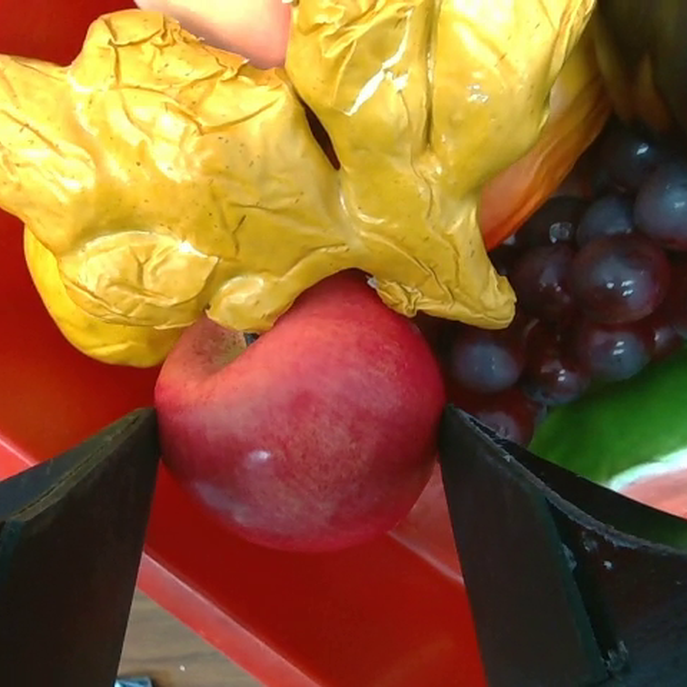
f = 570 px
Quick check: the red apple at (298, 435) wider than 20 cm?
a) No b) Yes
a
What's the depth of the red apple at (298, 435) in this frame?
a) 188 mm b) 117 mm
b
